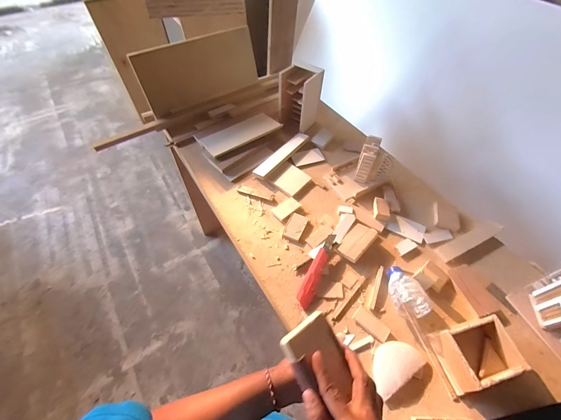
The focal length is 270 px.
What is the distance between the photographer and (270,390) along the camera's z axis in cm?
33.0

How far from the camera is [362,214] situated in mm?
683

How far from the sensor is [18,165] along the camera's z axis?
5.733 feet

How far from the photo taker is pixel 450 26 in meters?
1.07

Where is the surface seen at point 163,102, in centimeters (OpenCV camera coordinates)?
(-35.7, -32.9, 82.2)

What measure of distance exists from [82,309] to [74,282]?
163 millimetres

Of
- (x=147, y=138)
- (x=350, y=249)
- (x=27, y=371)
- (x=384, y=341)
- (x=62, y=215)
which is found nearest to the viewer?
(x=384, y=341)

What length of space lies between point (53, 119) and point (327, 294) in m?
2.32

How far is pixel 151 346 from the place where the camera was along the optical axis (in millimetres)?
1242

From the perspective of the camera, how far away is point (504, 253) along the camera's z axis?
63.8cm

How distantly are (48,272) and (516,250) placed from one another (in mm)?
2154

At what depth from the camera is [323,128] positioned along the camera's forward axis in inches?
34.37

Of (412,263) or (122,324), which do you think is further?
(122,324)

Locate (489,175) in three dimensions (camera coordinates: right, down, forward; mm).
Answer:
(798, -133, 1028)

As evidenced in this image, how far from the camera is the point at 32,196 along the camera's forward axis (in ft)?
5.44

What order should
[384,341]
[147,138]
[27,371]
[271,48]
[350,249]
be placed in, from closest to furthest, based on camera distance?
[384,341], [350,249], [271,48], [27,371], [147,138]

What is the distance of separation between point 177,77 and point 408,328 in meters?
0.89

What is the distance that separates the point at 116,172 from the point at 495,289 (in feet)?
6.79

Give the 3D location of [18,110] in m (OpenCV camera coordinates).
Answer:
(-1.969, -0.747, 2.012)

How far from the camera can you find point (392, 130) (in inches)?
46.12

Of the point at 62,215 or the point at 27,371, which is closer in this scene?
the point at 27,371

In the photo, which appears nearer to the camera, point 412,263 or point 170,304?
point 412,263

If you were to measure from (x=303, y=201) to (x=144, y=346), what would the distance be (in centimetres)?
108.6
